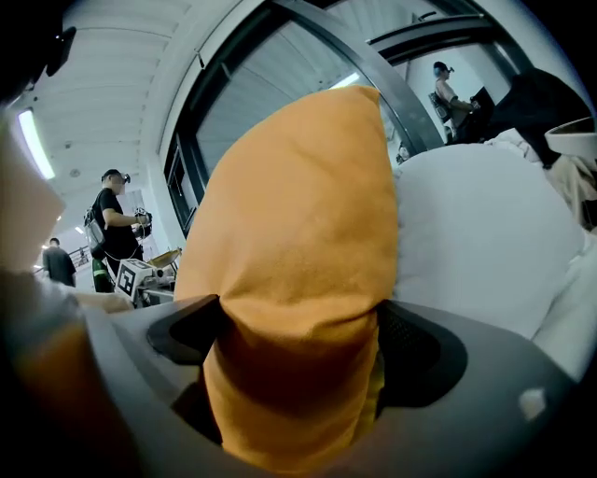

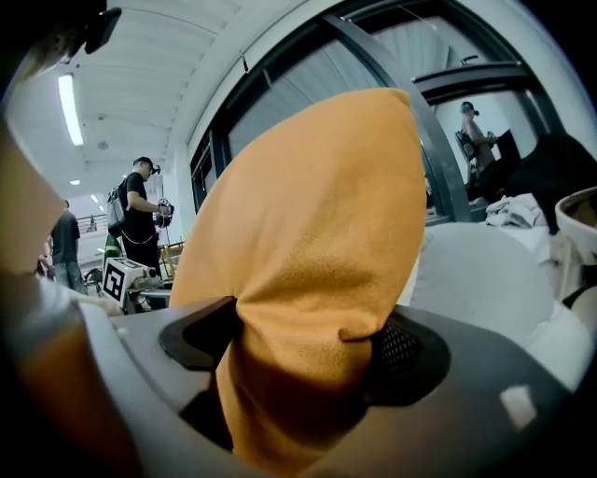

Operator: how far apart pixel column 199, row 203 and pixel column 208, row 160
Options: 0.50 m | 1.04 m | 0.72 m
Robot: 0.72 m
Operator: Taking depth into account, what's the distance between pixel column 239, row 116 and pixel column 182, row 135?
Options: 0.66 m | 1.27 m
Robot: 1.27 m
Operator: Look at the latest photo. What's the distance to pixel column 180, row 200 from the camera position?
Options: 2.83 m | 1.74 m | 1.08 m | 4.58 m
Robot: 1.74 m
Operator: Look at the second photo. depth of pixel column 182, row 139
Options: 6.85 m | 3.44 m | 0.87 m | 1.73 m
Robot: 1.73 m
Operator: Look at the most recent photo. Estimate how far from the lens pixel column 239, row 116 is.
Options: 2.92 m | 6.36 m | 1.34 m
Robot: 1.34 m
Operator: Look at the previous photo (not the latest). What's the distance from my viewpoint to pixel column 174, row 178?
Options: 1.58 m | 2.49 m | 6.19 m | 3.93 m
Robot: 1.58 m
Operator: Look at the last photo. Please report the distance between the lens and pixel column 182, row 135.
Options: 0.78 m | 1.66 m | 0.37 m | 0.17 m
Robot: 1.66 m
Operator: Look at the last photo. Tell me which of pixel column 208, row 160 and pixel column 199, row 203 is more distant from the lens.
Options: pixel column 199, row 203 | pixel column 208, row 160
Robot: pixel column 199, row 203
